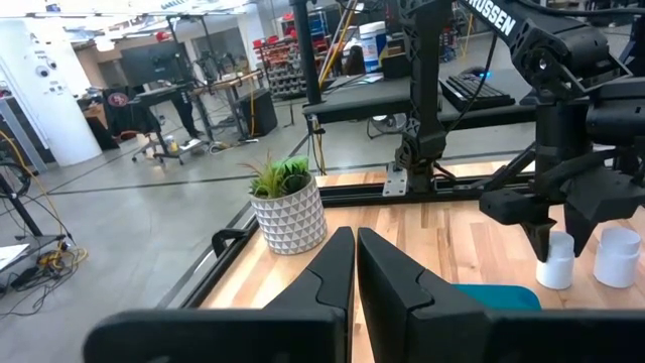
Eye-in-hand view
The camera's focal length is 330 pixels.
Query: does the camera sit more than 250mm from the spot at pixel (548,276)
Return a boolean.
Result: true
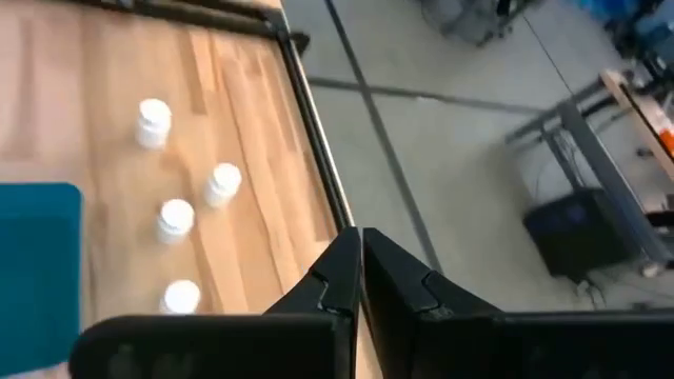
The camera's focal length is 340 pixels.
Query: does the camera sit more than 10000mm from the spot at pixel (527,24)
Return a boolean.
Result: false
